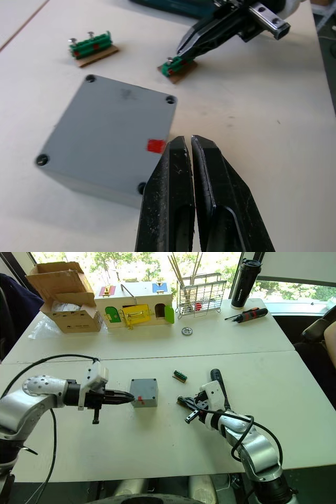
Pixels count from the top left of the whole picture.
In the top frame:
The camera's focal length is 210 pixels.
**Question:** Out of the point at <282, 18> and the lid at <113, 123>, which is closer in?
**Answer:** the lid at <113, 123>

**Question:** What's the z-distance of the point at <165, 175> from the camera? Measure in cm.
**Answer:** 7.1 cm

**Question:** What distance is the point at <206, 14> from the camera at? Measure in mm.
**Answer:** 281 mm

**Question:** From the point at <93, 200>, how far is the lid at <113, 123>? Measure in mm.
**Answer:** 70 mm

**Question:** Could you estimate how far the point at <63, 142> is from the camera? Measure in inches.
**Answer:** 5.0 in

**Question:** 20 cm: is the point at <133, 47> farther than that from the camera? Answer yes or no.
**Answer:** yes

